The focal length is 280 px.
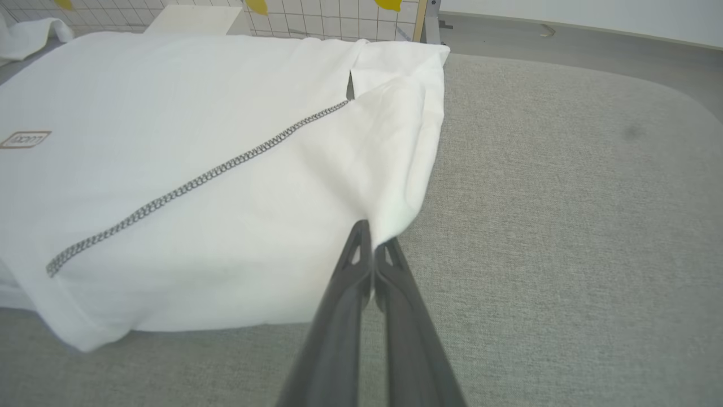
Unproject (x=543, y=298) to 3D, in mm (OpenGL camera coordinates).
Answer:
(108, -57, -162)

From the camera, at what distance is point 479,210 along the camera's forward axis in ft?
0.615

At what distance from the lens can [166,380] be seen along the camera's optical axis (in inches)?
5.53

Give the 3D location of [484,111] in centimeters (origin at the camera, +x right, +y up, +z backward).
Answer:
(10.6, 7.8, -23.6)

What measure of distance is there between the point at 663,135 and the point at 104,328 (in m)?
0.441

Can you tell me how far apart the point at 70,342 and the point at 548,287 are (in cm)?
27.1

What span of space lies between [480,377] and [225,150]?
0.691 ft

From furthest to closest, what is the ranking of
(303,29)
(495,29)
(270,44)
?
(495,29), (303,29), (270,44)

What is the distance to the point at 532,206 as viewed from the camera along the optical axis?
191 millimetres

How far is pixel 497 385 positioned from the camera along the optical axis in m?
0.143

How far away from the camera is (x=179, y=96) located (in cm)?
23.0

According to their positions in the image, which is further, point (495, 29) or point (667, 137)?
point (495, 29)

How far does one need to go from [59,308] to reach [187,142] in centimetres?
12.2

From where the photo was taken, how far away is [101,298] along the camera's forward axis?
0.461 feet

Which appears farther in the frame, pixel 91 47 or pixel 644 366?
pixel 91 47

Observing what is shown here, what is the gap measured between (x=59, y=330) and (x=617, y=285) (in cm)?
32.0

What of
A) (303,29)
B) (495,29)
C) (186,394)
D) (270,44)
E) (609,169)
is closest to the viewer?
(186,394)

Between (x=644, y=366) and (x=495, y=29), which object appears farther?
(x=495, y=29)

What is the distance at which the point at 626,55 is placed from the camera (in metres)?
0.848

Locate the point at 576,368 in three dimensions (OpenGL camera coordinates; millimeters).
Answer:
(118, -90, -146)

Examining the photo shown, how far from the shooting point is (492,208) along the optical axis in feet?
0.618

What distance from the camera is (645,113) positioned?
25.2 centimetres

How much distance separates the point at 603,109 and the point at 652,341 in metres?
0.200
